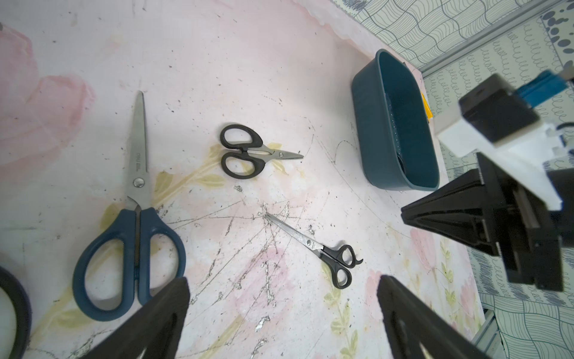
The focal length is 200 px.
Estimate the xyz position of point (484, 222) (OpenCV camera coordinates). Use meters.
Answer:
(0.174, 0.039, 0.173)

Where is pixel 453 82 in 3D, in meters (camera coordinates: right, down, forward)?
(0.567, -0.288, 0.670)

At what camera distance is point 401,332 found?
3.23 inches

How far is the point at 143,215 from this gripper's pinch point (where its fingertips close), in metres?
0.129

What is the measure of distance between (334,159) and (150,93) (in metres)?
0.251

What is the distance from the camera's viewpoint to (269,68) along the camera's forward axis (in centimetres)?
28.5

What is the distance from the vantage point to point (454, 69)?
0.666 m

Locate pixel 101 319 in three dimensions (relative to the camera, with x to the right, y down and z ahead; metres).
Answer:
(-0.120, 0.089, 0.133)

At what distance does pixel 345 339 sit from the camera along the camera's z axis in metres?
0.256

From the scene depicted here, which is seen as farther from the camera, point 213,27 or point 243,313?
point 213,27

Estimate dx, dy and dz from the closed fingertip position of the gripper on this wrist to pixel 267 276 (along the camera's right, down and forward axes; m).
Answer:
(-0.017, 0.051, 0.120)

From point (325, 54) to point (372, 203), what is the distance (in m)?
0.268

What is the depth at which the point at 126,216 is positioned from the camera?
15.2 centimetres

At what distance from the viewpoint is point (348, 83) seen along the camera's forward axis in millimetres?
397

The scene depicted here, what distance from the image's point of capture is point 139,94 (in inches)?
7.23

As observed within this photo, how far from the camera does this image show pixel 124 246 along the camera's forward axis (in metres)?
0.148

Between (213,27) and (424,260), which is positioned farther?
(424,260)

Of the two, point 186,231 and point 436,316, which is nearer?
point 436,316

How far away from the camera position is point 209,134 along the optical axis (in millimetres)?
213

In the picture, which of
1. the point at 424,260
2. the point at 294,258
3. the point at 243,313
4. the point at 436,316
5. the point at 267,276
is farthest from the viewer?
the point at 424,260

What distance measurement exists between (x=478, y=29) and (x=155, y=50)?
0.847 meters

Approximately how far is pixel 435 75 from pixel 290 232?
81.1cm

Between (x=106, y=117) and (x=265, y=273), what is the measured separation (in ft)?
0.650

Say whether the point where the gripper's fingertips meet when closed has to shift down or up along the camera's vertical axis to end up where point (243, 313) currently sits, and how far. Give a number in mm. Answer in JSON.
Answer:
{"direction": "down", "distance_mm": 74}

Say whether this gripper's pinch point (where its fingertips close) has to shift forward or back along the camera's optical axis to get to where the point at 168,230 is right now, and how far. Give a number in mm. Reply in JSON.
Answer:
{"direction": "forward", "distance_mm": 72}

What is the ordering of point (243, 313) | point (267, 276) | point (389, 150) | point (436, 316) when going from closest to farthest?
point (436, 316)
point (243, 313)
point (267, 276)
point (389, 150)

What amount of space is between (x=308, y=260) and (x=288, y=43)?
0.304m
